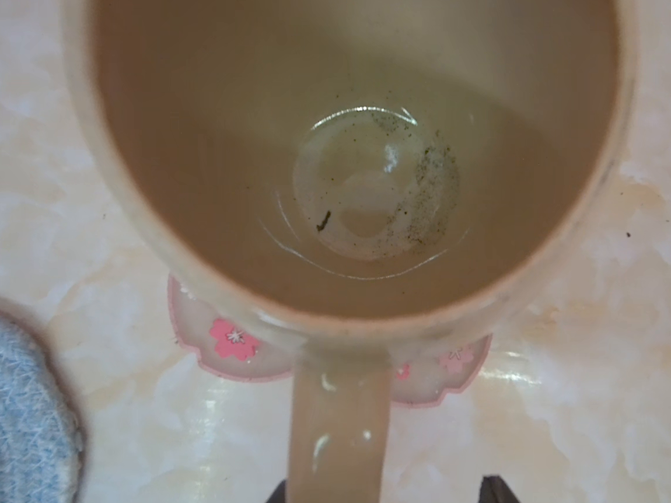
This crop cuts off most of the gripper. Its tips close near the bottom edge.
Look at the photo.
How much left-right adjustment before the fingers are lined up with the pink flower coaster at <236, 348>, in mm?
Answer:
My estimate is 55 mm left.
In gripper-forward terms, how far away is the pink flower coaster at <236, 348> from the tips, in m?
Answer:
Estimated 0.056 m.
